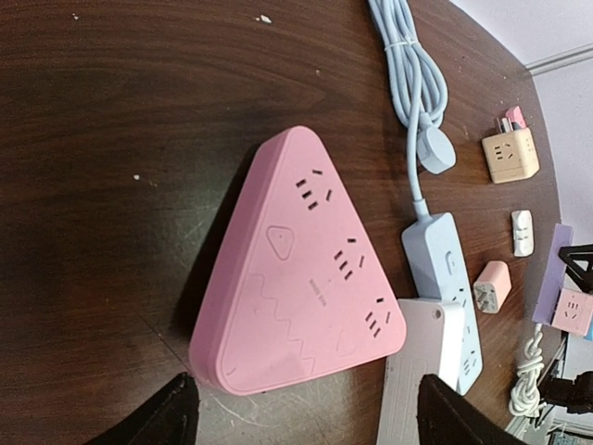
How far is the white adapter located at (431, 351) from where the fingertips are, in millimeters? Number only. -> 134
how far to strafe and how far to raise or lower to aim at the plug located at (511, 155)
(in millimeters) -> 239 to the right, then 43 up
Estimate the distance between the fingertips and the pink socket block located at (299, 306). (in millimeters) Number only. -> 50
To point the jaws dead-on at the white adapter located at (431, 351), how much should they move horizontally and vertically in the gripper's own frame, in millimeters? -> 85 to the right, then 67 down
